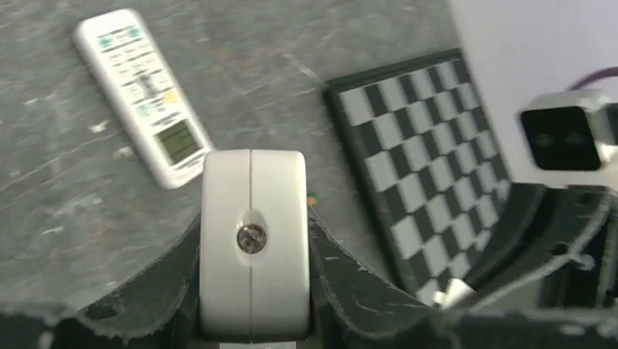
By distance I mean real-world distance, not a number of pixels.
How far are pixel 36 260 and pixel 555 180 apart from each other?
311mm

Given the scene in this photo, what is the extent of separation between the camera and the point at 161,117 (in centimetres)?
34.0

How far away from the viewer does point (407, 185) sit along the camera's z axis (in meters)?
0.537

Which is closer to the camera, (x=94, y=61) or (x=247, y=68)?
(x=94, y=61)

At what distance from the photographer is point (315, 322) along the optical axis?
0.093m

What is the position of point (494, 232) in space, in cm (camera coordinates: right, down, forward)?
(9.8, 3.1, 27.0)

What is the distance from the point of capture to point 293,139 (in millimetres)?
459

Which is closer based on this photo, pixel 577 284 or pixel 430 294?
pixel 577 284

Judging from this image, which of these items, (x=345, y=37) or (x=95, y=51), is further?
(x=345, y=37)

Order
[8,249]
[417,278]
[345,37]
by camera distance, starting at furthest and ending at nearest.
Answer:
[345,37] > [417,278] > [8,249]

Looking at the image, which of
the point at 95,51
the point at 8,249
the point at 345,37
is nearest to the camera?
the point at 8,249

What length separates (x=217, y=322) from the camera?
96 millimetres

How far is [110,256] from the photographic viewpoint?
1.033ft

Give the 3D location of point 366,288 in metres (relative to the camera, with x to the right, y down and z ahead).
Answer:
(0.010, 0.019, 0.086)

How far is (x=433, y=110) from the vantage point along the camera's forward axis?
2.014 ft

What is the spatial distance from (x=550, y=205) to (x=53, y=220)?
0.947 feet

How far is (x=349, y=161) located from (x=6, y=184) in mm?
313

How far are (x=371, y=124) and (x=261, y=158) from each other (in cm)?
42.1

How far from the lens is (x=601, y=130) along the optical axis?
27.3 centimetres

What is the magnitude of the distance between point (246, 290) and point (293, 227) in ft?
0.052

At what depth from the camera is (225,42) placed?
0.426 metres

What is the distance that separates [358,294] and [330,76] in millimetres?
454

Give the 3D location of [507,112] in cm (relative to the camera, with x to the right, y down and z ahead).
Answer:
(30.1, -9.5, 77.4)
